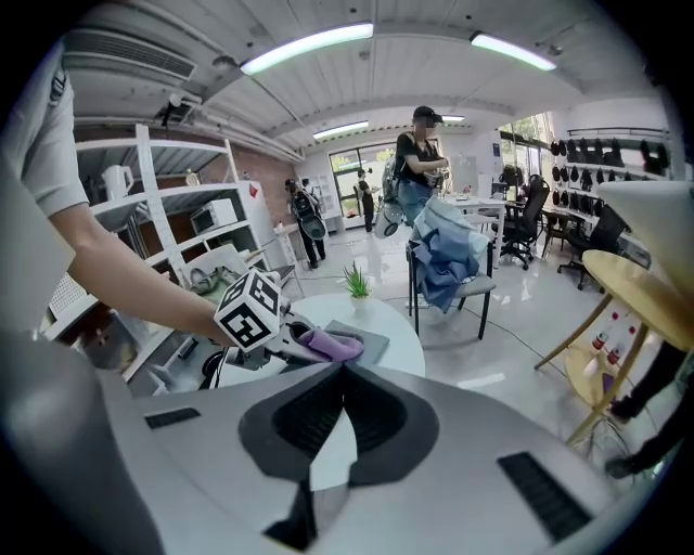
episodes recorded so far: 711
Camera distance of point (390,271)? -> 209cm.
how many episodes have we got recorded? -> 711 episodes
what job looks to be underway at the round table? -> handling a shoe
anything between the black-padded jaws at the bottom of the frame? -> No, nothing seems to be held between the black-padded jaws.
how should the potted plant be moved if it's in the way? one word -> gently
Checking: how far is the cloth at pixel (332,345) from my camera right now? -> 27cm.
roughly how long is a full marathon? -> A marathon is about 42.2 km long.
